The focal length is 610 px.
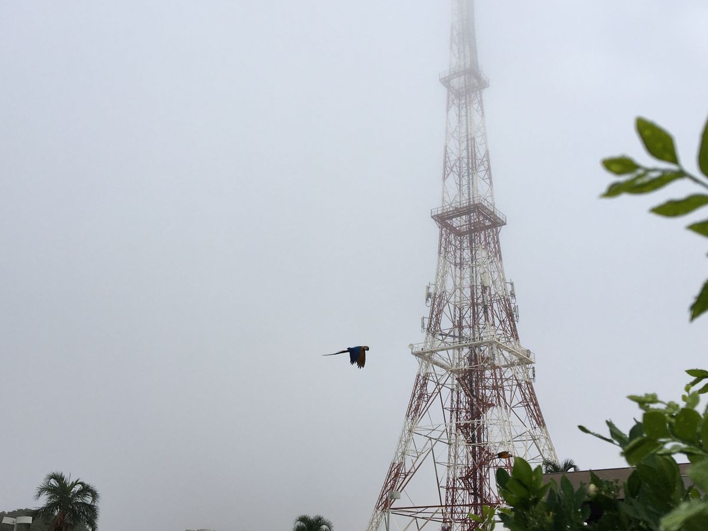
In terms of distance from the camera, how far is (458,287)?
30.3m

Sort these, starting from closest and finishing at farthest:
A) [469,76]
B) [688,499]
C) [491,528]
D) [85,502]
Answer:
1. [688,499]
2. [491,528]
3. [85,502]
4. [469,76]

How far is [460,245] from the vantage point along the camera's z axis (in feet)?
102

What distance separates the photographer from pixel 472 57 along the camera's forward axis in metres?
34.7

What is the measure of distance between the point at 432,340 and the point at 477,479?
645 cm

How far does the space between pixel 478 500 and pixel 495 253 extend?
1175cm

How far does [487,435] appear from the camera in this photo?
88.3 feet

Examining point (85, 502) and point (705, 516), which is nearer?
point (705, 516)

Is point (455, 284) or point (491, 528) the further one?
point (455, 284)

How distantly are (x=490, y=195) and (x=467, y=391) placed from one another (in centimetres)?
1017

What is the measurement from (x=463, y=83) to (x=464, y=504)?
22.4 meters

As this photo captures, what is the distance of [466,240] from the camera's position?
31191mm

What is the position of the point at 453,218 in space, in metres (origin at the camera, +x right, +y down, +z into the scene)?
(5.13, -2.42, 31.12)

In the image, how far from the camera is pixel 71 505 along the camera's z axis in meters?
26.0

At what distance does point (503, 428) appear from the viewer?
26561 mm

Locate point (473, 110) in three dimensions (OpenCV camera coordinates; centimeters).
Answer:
(672, -871, 3380)

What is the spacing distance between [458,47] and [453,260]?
1327cm

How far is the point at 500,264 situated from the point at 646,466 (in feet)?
99.8

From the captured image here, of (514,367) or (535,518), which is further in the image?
(514,367)

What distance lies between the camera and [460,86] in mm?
34417

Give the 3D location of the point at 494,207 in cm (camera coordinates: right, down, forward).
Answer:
(719, -296, 3104)

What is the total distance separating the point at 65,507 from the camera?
2593cm

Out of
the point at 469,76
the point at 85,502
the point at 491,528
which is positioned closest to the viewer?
the point at 491,528
